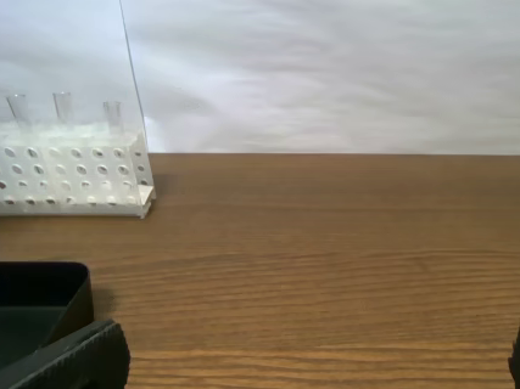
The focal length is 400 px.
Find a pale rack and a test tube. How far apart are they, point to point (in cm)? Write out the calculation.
Pale rack: pixel (50, 170), depth ≈ 42.6 cm
Test tube: pixel (65, 111), depth ≈ 52.9 cm
Offset in the image plane ≈ 10.7 cm
Depth offset = 52.9 − 42.6 = 10.3 cm
Straight-line distance = √(offset in the image plane² + depth offset²) = √(10.7² + 10.3²) = 14.9 cm
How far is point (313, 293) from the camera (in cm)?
36.1
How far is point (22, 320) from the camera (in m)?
0.317
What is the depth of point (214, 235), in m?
0.434
